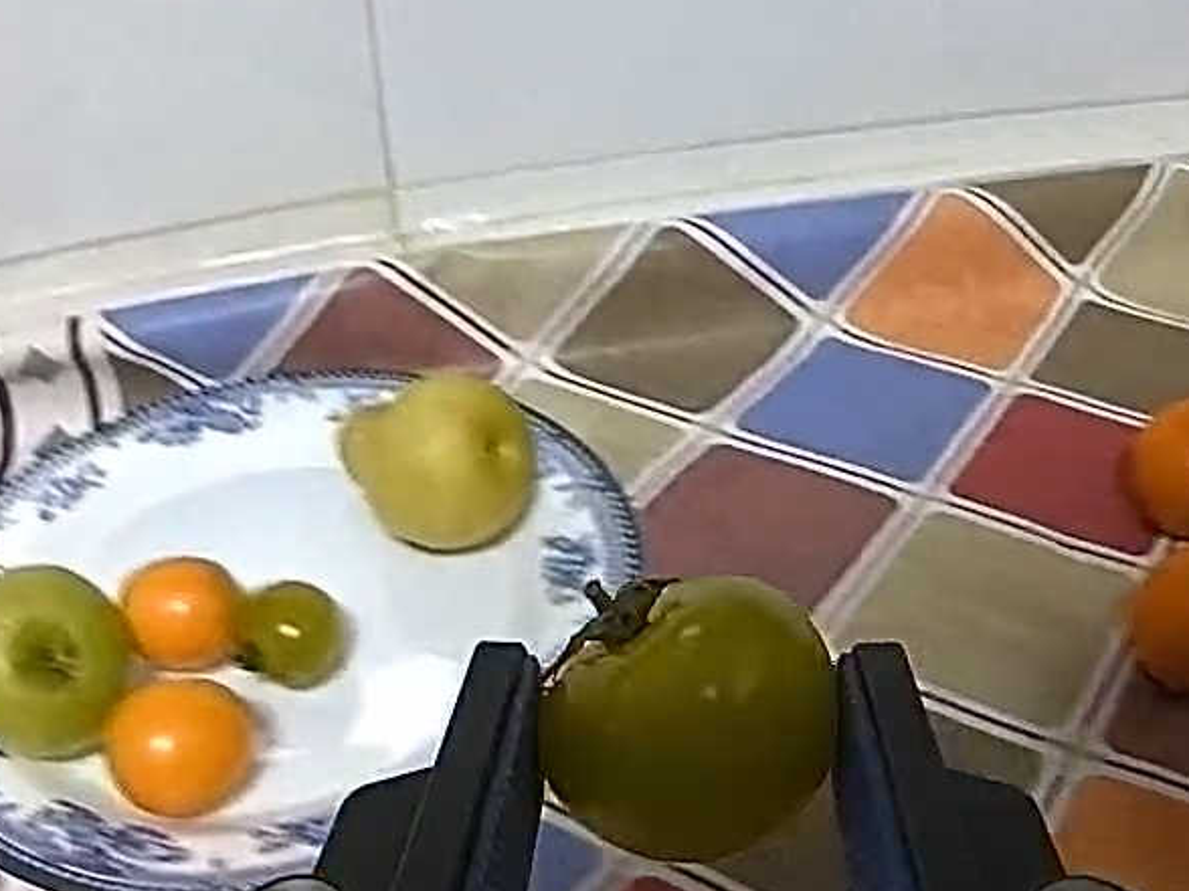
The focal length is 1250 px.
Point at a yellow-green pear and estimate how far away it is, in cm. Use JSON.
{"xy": [443, 461], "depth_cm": 33.7}
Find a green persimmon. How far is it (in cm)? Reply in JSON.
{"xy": [692, 720], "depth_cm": 11.1}
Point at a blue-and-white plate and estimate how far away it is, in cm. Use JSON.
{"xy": [55, 841], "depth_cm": 25.1}
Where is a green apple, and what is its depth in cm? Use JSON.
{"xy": [39, 659], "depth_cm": 27.0}
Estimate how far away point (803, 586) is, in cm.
34.5
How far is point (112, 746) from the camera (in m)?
0.260
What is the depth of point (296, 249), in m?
0.436
